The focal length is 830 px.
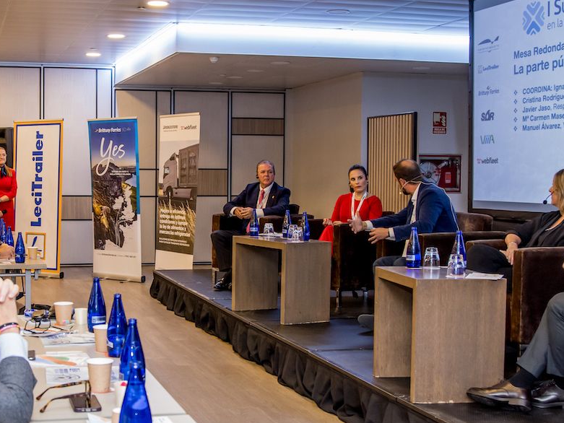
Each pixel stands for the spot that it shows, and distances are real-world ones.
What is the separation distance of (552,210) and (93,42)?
5967mm

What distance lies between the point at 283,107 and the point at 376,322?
862 cm

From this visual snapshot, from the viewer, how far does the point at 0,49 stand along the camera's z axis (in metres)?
10.6

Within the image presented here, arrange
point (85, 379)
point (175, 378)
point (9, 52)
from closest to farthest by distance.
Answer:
point (85, 379) → point (175, 378) → point (9, 52)

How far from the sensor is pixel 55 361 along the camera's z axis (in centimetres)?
293

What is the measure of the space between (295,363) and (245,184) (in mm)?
7636

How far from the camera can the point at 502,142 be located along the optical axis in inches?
275

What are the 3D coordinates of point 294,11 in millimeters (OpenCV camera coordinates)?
(105, -2011, 8578)

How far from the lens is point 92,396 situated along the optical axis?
2484 mm

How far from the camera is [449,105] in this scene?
11797 mm

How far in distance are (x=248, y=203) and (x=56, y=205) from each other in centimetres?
290

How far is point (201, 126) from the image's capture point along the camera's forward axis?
12485 millimetres

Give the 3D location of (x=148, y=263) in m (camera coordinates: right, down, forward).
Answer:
(-2.10, 0.81, 12.93)

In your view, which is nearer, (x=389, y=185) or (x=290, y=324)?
(x=290, y=324)

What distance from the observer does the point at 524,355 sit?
178 inches

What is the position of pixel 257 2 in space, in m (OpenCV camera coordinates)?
(-0.25, -1.99, 8.06)

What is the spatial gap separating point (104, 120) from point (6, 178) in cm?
158

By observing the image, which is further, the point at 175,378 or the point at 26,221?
the point at 26,221

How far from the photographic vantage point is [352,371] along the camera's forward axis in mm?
5059

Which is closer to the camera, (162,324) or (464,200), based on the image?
(162,324)

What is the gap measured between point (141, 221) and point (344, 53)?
3.87 m

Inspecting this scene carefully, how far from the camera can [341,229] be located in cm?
791

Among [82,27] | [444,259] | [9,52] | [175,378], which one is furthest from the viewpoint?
[9,52]
